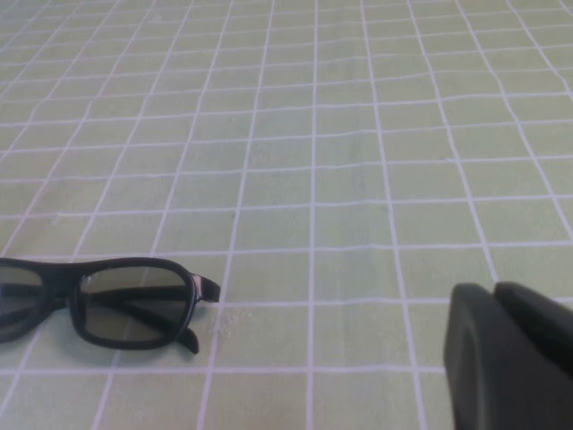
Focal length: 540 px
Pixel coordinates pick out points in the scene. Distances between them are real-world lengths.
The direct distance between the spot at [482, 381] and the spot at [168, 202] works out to 34 centimeters.
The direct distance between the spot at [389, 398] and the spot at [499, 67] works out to 36 centimeters.
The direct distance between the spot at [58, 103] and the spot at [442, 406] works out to 45 centimeters.
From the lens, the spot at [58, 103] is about 53 centimeters away.
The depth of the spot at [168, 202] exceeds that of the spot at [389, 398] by 14 centimeters.
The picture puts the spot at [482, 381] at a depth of 7 centimeters.
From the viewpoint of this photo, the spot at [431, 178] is 38 centimeters away.
